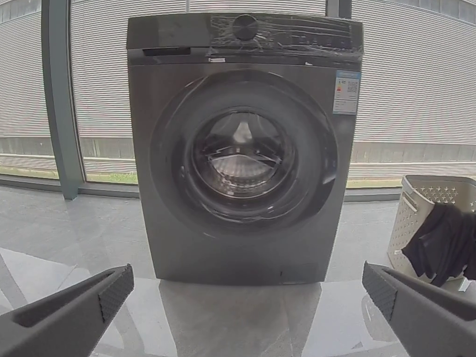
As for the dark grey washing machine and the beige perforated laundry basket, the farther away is the beige perforated laundry basket.
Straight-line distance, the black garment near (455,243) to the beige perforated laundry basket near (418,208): 17.2 cm.
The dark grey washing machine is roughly 58.5 cm across.
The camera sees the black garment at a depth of 58.2 cm.
